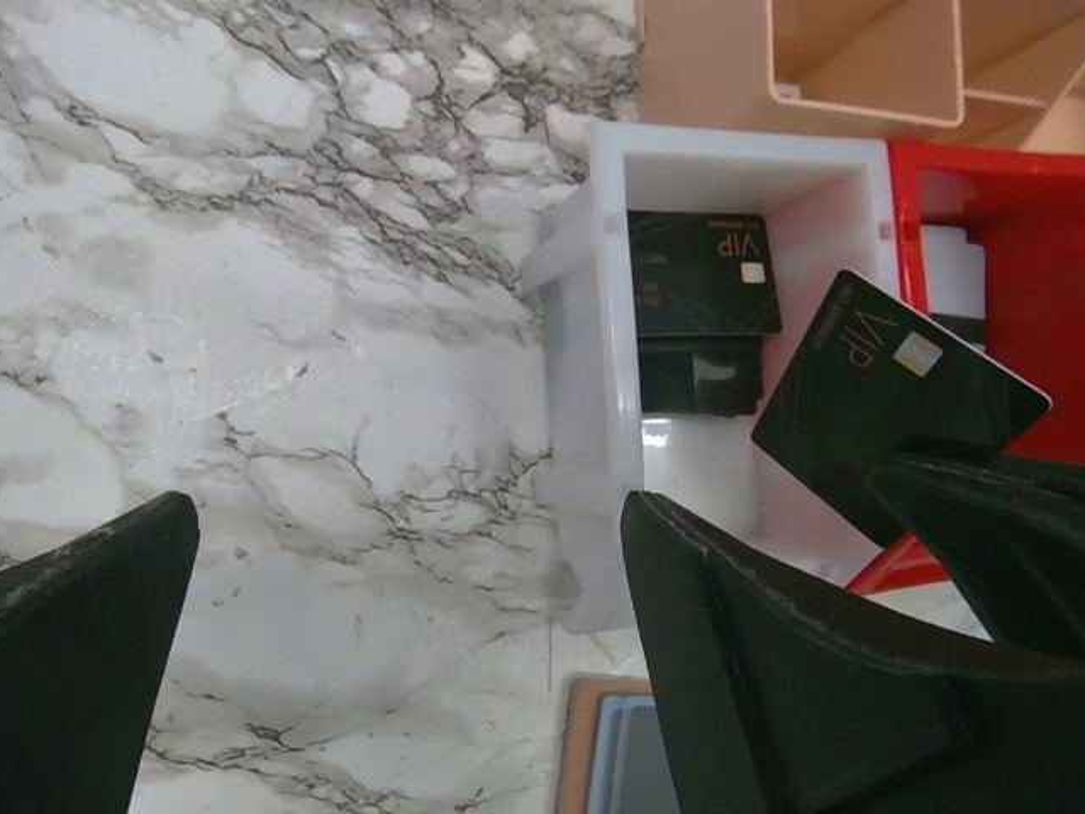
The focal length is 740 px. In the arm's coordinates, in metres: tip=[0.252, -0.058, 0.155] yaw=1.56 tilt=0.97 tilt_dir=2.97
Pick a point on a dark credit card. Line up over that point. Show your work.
Dark credit card: at (887, 389)
Going straight down, the gripper lands at: (338, 493)
Error right in the image ≈ 0.129 m
Error up in the image ≈ 0.029 m
Image right, in the arm's axes = (cos(yaw), sin(yaw)) = (cos(1.56), sin(1.56)) = (0.011, 1.000)
Image up, in the arm's axes = (-sin(yaw), cos(yaw)) = (-1.000, 0.011)
Move = error right × image right + error up × image up = 0.129 × (0.011, 1.000) + 0.029 × (-1.000, 0.011) = (-0.028, 0.129) m
Goal = tip + move = (0.252, -0.058) + (-0.028, 0.129) = (0.224, 0.071) m
Length of the move = √((-0.028)² + 0.129²) = 0.132 m
Lined up before moving (within 0.02 m)? 0.132 ≥ 0.02, so no
